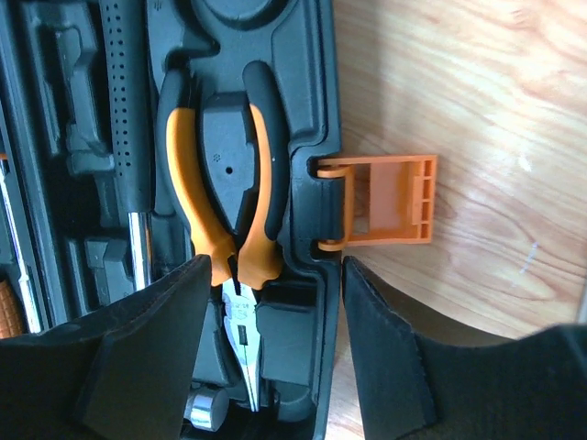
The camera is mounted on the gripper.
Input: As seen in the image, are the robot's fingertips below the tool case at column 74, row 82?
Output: yes
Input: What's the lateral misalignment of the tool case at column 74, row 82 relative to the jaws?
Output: left 90 mm
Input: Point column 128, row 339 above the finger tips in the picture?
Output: no
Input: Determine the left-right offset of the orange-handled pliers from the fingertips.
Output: left 7 mm
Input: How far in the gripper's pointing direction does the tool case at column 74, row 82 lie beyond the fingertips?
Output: 66 mm
